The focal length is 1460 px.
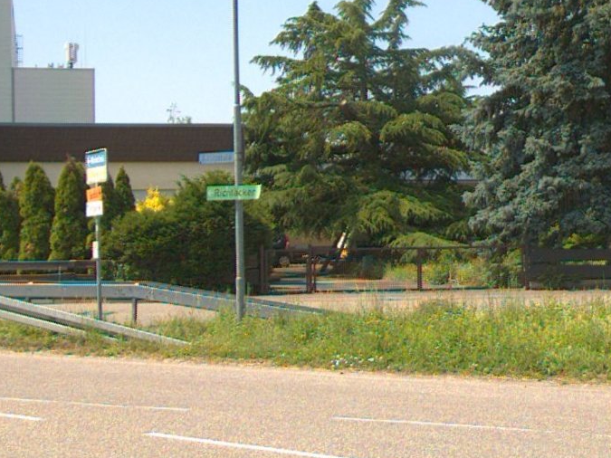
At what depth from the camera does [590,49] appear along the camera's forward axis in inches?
1492

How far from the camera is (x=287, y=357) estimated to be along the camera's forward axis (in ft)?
63.3

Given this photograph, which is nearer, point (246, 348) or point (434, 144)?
point (246, 348)

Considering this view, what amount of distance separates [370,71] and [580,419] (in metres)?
46.2

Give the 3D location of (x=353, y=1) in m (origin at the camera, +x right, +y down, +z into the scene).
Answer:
(2.01, -9.05, 61.29)

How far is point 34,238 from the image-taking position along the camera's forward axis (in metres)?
36.7

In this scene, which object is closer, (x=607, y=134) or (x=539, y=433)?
(x=539, y=433)

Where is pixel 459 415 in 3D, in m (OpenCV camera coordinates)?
(1.42, 1.64, 13.51)

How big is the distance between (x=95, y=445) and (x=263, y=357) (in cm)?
822

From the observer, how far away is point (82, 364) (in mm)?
19912

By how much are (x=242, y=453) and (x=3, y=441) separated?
2126 mm

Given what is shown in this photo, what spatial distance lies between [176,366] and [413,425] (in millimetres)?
7381

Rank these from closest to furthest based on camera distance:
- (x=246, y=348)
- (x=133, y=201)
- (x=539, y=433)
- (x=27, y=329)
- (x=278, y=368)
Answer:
1. (x=539, y=433)
2. (x=278, y=368)
3. (x=246, y=348)
4. (x=27, y=329)
5. (x=133, y=201)

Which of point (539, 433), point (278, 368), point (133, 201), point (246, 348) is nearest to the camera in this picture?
point (539, 433)

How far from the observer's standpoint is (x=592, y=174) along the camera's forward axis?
116 feet

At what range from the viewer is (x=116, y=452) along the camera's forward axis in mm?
11185

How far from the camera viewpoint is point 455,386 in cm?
1621

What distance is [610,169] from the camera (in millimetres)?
35549

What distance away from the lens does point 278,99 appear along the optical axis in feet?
174

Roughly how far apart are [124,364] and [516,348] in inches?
216

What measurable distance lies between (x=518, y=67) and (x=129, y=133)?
1398 centimetres

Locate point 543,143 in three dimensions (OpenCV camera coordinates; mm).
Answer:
(5728, -1984, 35046)
